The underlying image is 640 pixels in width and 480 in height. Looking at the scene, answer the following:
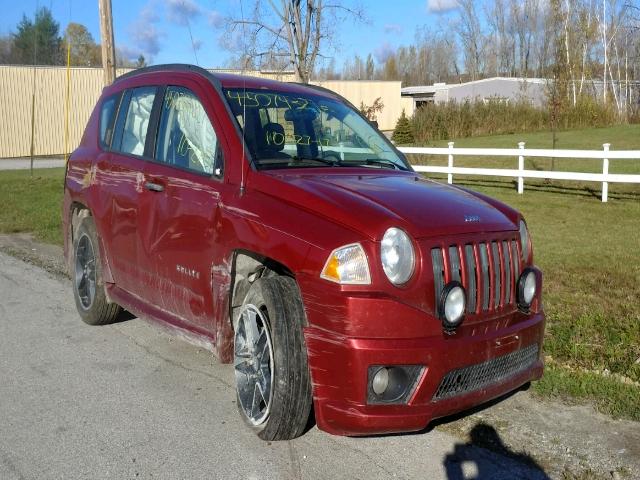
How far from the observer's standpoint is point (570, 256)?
9.02 meters

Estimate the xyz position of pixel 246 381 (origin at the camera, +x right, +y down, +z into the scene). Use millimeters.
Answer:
(-423, 814, 4227)

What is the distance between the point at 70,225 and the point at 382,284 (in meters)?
4.16

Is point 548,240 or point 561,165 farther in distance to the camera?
point 561,165

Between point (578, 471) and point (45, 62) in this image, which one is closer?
point (578, 471)

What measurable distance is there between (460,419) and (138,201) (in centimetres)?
268

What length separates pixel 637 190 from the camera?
54.9 feet

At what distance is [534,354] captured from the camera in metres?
4.24

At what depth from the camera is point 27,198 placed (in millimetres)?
17359

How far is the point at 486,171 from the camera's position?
58.4 feet

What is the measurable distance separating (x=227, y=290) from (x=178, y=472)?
107 cm

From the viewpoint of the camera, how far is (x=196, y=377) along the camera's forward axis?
520 cm

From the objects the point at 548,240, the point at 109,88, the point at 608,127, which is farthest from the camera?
the point at 608,127

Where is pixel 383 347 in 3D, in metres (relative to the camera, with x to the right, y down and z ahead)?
(0.30, 0.51, 3.50)

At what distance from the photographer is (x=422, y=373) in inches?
140

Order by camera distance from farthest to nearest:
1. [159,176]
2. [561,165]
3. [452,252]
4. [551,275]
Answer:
[561,165] → [551,275] → [159,176] → [452,252]

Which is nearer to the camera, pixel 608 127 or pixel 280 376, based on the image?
pixel 280 376

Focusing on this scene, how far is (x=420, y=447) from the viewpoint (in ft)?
13.3

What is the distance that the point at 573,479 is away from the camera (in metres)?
3.64

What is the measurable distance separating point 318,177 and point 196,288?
1049 millimetres

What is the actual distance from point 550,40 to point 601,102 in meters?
14.1

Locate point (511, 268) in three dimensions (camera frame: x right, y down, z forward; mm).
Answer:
(1061, 158, 4070)

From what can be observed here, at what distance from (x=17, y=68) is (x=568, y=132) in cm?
2969
